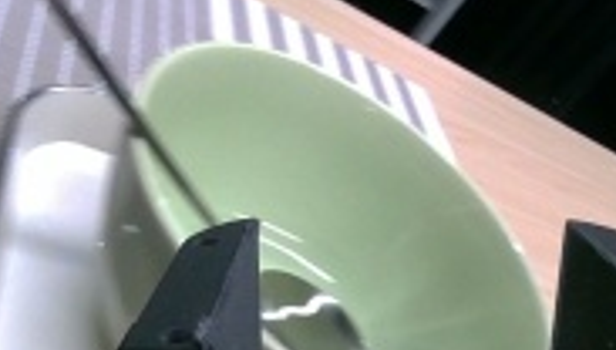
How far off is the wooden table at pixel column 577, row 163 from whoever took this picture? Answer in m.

0.542 meters

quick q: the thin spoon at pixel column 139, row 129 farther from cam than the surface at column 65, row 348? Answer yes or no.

no

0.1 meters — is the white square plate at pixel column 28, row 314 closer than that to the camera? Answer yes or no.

no

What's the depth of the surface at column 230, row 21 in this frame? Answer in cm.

38.1 centimeters

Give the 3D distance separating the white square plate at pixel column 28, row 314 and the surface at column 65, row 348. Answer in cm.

1.3 centimeters

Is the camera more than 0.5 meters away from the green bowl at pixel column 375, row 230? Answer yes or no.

no

